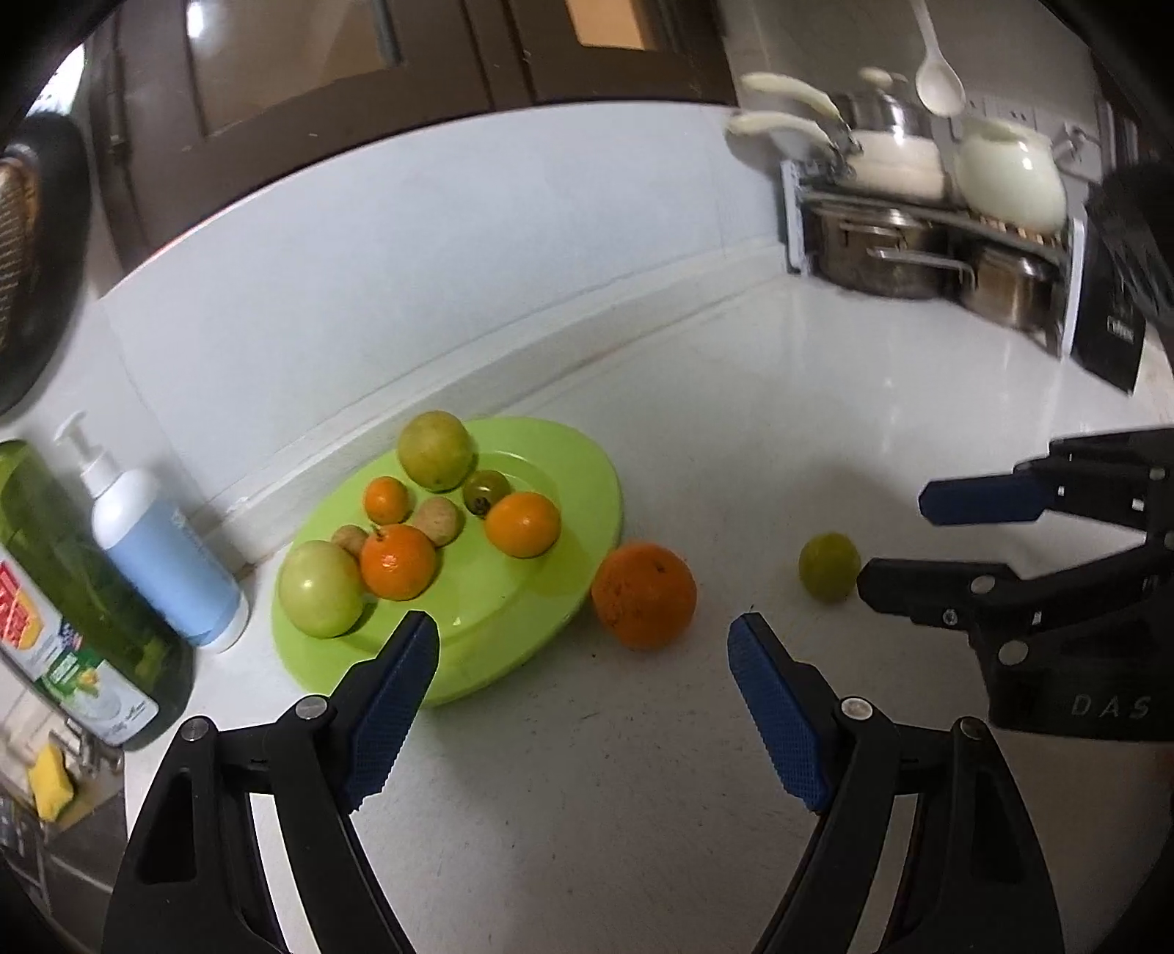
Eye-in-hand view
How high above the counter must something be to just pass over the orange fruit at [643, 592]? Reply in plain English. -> It reaches 4 cm.
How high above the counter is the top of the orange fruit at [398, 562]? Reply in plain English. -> It reaches 4 cm.
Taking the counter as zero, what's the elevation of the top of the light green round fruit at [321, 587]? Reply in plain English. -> It reaches 5 cm.
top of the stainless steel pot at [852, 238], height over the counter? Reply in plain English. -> Its top is 10 cm up.
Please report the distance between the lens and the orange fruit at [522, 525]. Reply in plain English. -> Roughly 21 cm from the viewpoint.
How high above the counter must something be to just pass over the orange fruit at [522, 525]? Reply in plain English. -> Its top is 4 cm up.
